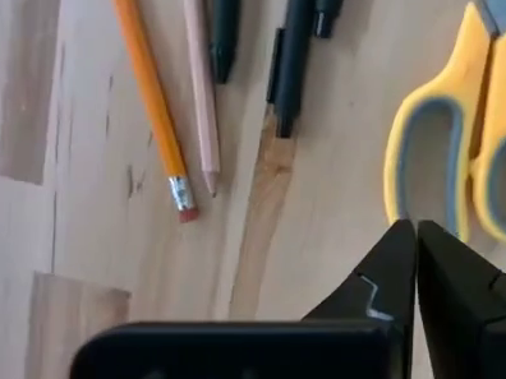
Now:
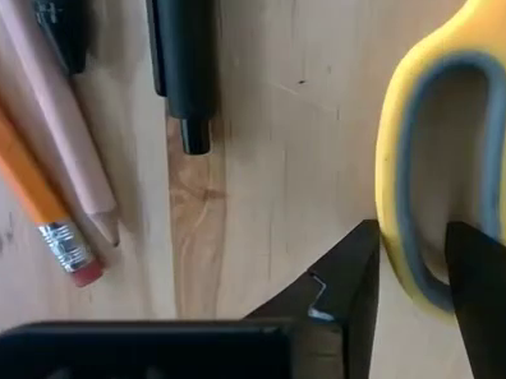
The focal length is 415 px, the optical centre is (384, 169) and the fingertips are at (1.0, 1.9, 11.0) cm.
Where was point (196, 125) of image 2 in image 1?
[287, 120]
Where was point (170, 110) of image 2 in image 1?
[273, 110]
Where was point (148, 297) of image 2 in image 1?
[223, 239]
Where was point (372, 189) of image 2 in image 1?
[382, 176]
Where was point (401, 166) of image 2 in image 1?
[400, 162]
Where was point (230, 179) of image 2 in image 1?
[296, 161]
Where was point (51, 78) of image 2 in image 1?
[206, 85]
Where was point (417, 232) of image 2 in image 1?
[405, 206]
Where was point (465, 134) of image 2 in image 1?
[439, 146]
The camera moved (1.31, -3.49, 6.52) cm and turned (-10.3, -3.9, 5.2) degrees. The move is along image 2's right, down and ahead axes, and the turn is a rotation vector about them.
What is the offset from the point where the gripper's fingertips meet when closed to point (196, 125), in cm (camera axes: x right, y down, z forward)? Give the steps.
Same point in image 1: (287, 120)
Lens distortion: small
With the camera's turn undone = (287, 120) rotated by (10.3, 3.9, -5.2) degrees = (306, 51)
Parallax in x = 306 - 196 = 110 px
Pixels from centre = 306 - 384 = -78 px
Depth = (focal length * move right - pixels from centre * move ahead) / parallax = (415 * 1.31 - (-78) * 6.52) / 110 = (543.65 - (-508.56)) / 110 = 1052.21 / 110 = 9.6 cm
Right of the camera = (x - centre x) * depth / focal length = (196 - 384) * 9.6 / 415 = -4.3 cm
Down from the camera = (y - centre y) * depth / focal length = (125 - 169) * 9.6 / 415 = -1.0 cm
From the fingertips = (right, down, depth) - fingertips = (-4.3, -1.0, 9.6) - (1.0, 1.9, 11.0) = (-5.3, -2.9, -1.4) cm
Is that point where the fingertips would close? no
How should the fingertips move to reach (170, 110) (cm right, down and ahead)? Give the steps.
Same point in image 1: (273, 110)
Lens distortion: small
With the camera's turn undone = (273, 110) rotated by (10.3, 3.9, -5.2) degrees = (291, 42)
Parallax in x = 291 - 170 = 121 px
Pixels from centre = 291 - 384 = -93 px
Depth = (focal length * move right - pixels from centre * move ahead) / parallax = (415 * 1.31 - (-93) * 6.52) / 121 = (543.65 - (-606.36)) / 121 = 1150.01 / 121 = 9.5 cm
Right of the camera = (x - centre x) * depth / focal length = (170 - 384) * 9.5 / 415 = -4.9 cm
Down from the camera = (y - centre y) * depth / focal length = (110 - 169) * 9.5 / 415 = -1.4 cm
From the fingertips = (right, down, depth) - fingertips = (-4.9, -1.4, 9.5) - (1.0, 1.9, 11.0) = (-5.9, -3.3, -1.5) cm
Is that point where the fingertips would close? no
